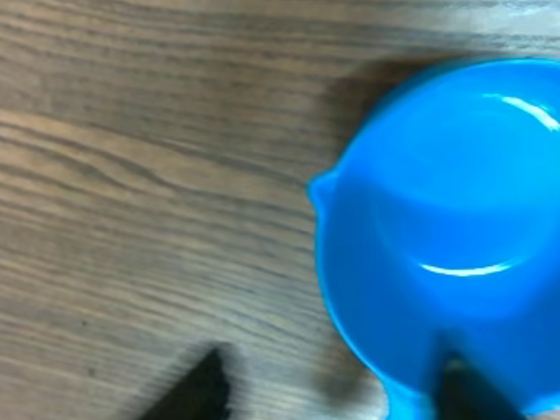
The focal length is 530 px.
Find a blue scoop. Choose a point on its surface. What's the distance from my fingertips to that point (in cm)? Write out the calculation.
Where the fingertips would meet: at (336, 371), depth ~ 9.5 cm
Blue scoop: at (510, 199), depth ~ 14.8 cm
Forward = object depth - fingertip depth = 14.8 - 9.5 = 5.3 cm
Right of the fingertips ~ 4.9 cm
Down from the fingertips ~ -3.0 cm
Distance = sqrt(forward**2 + right**2 + down**2) = sqrt(5.3**2 + 4.9**2 + (-3.0)**2) = 7.8 cm
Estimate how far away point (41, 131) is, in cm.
16.7
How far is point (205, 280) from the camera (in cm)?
18.0
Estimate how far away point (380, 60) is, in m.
0.152
